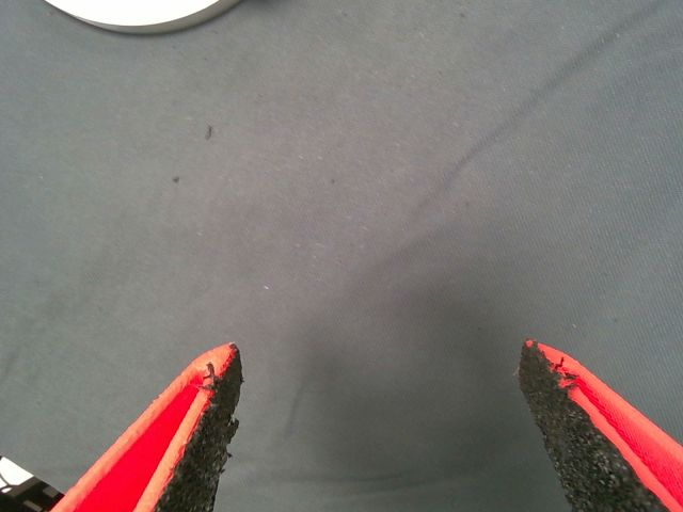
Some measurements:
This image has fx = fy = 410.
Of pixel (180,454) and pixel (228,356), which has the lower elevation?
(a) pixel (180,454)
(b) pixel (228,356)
(b)
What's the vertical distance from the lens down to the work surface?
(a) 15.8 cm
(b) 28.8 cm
(a)
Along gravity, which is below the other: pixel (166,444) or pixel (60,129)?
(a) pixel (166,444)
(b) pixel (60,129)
(b)
